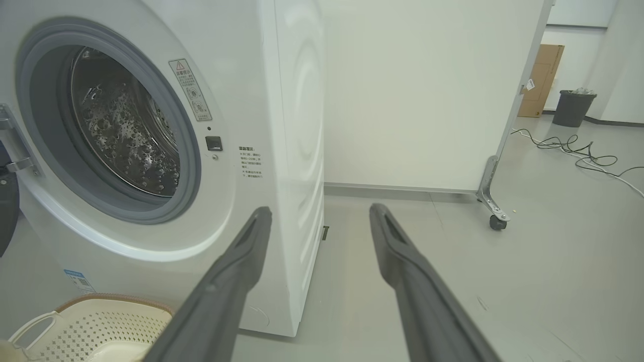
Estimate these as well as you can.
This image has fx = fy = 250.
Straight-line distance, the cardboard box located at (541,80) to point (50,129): 306.1 centimeters.
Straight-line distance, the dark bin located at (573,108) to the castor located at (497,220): 201.8 centimeters.
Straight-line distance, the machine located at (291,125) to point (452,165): 79.2 centimeters.
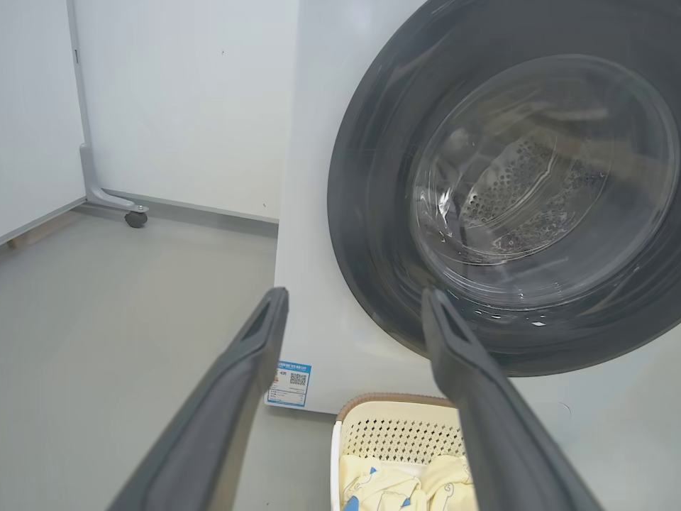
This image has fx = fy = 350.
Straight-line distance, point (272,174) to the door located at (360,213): 70.4 centimeters.
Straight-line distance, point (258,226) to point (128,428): 69.6 centimeters.
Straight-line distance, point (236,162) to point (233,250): 25.9 centimeters.
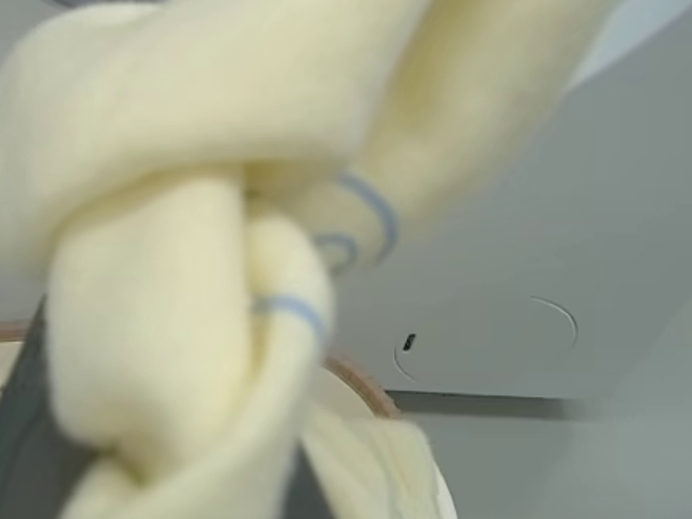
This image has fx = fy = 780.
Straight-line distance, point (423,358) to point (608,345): 11.0 centimeters.
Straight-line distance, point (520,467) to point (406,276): 17.6 centimeters.
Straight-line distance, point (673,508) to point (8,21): 50.0 centimeters.
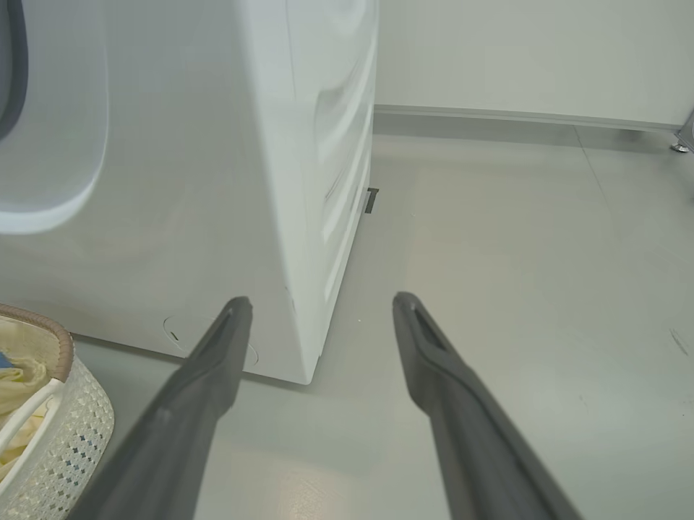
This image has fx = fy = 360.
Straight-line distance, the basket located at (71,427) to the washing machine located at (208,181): 26.5 centimeters.
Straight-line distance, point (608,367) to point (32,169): 61.3 centimeters.
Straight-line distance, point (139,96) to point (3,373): 39.0 centimeters.
